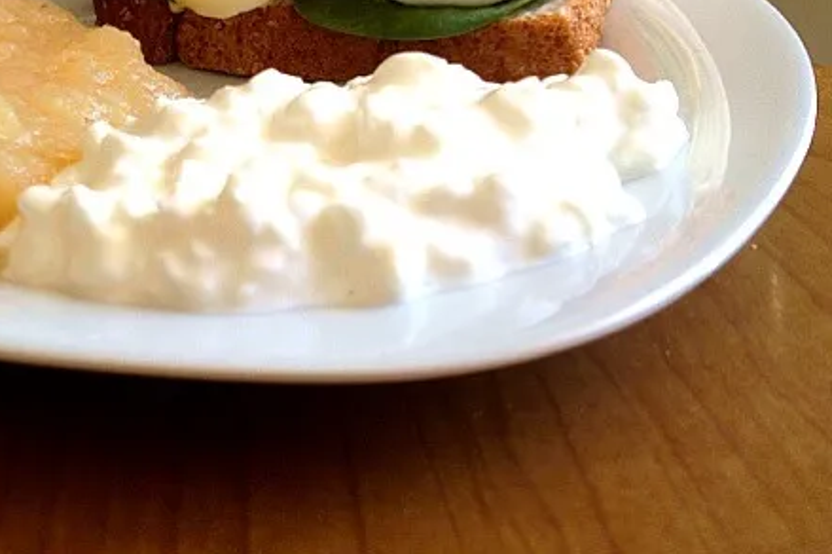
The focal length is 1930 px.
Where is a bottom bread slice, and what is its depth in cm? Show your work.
Pixel: (361, 54)
Endpoints: (103, 23), (611, 0)
Apparent size = √((611 − 103)² + (23 − 0)²) = 509 px
True size ≈ 10.7 cm
Depth = focal length × true size / apparent size = 1930 × 10.7 / 509 = 40.6 cm
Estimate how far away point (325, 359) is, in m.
0.27
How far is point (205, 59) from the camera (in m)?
0.42
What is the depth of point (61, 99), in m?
0.34
